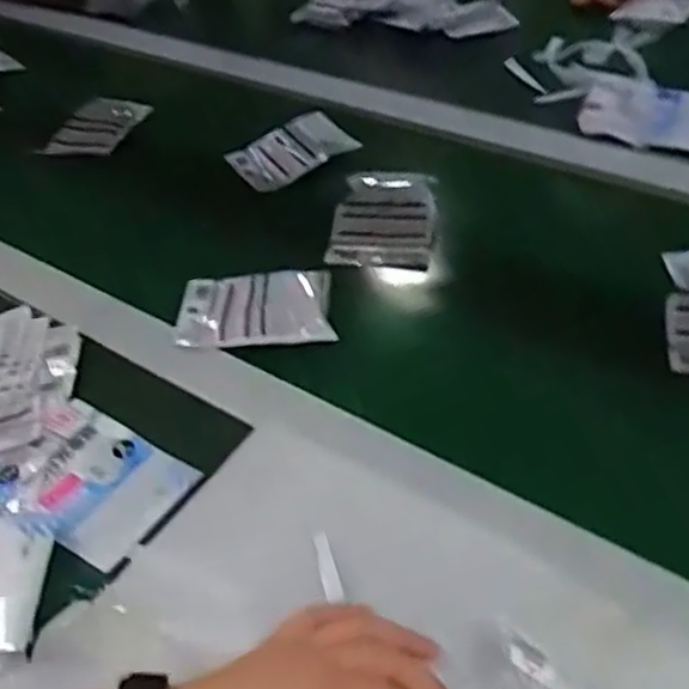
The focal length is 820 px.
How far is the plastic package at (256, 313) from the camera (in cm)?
72.2
